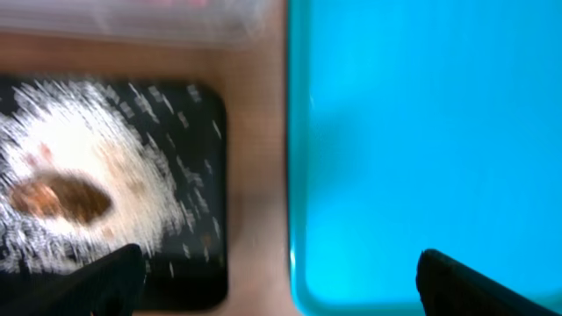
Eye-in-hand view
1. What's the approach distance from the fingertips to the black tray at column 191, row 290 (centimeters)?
10.5
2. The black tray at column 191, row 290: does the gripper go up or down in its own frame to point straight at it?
down
